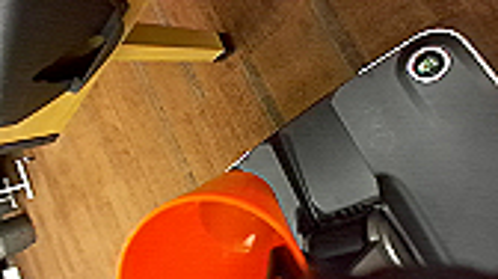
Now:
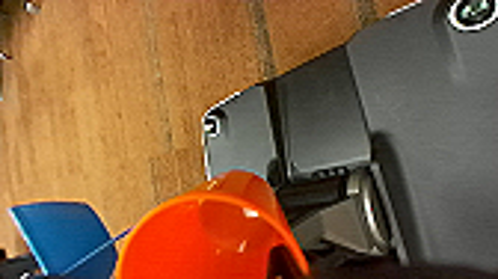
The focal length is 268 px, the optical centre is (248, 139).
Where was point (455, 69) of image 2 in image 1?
[427, 112]
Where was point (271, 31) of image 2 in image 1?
[260, 81]
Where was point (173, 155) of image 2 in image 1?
hidden
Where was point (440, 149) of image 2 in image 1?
[437, 180]
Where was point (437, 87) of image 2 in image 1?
[417, 128]
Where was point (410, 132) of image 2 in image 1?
[408, 169]
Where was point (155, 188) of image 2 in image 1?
hidden
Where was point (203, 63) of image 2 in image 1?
[207, 121]
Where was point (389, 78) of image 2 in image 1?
[376, 127]
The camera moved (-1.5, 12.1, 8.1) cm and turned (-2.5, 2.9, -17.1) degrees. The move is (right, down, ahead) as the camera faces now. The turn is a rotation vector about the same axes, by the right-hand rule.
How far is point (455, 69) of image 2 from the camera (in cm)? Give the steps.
Match in image 1: (427, 112)
Lens distortion: small
Corrected for the turn = (427, 112) rotated by (2.5, -2.9, 17.1) degrees = (410, 152)
Disparity in y = 152 - 69 = 83 px
Pixels from centre = 152 - 139 = 13 px
Depth = (focal length * move down - pixels from centre * move ahead) / disparity = (268 * 12.1 - 13 * 8.1) / 83 = (3242.8 - 105.3) / 83 = 3137.5 / 83 = 37.8 cm
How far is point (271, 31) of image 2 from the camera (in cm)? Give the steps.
Match in image 1: (260, 81)
Lens distortion: small
Corrected for the turn = (260, 81) rotated by (2.5, -2.9, 17.1) degrees = (265, 73)
Disparity in y = 73 - 31 = 42 px
Pixels from centre = 73 - 139 = -66 px
Depth = (focal length * move down - pixels from centre * move ahead) / disparity = (268 * 12.1 - (-66) * 8.1) / 42 = (3242.8 - (-534.6)) / 42 = 3777.4 / 42 = 89.9 cm
